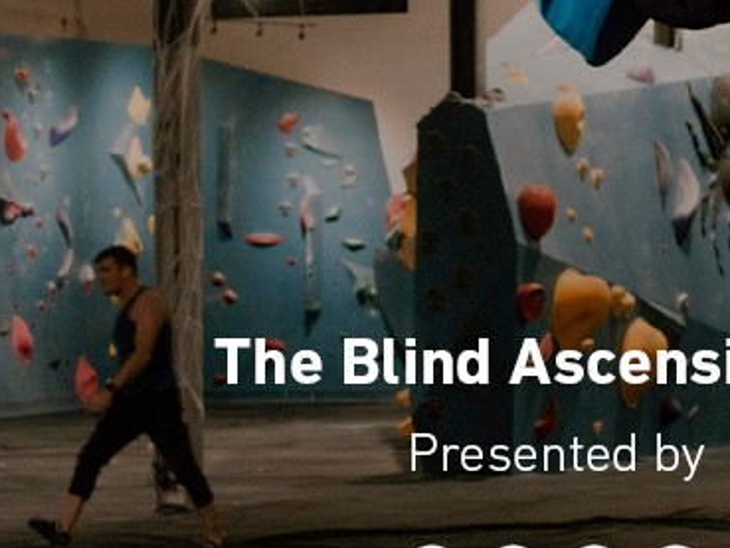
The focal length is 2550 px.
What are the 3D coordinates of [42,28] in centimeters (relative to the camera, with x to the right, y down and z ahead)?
(-381, -291, 3039)

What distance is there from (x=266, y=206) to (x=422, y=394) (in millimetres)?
11049

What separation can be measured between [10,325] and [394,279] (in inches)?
210

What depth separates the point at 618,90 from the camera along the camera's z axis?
18.5 m

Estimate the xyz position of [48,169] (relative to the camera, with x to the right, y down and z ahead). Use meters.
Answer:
(-3.17, -1.06, 25.82)

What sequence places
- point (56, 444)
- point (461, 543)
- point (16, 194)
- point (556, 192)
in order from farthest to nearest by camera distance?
point (16, 194) > point (56, 444) > point (556, 192) > point (461, 543)

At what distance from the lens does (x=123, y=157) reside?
27149 mm

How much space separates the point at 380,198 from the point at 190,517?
14.9m

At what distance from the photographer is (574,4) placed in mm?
4781

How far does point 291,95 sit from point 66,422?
18.4ft

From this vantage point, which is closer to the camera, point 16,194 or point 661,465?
point 661,465

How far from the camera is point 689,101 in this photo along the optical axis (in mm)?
19222

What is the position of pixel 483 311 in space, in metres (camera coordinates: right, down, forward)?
(0.80, 0.26, 17.29)

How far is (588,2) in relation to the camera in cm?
476

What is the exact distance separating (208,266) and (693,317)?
32.0 feet

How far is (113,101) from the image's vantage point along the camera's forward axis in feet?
88.5

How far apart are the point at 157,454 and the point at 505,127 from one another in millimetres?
3800

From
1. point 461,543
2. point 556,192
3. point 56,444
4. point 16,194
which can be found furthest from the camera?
point 16,194

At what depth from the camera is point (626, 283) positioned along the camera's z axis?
1834 centimetres

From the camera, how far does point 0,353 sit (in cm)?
2522

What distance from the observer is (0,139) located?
82.6ft

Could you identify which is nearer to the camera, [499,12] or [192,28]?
[192,28]

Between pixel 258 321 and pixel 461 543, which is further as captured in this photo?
pixel 258 321
